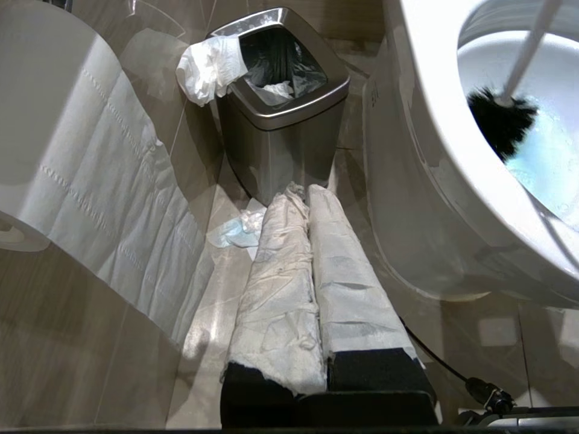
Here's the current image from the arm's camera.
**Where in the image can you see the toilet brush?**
<501, 117>

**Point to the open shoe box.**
I can't find the open shoe box in this picture.

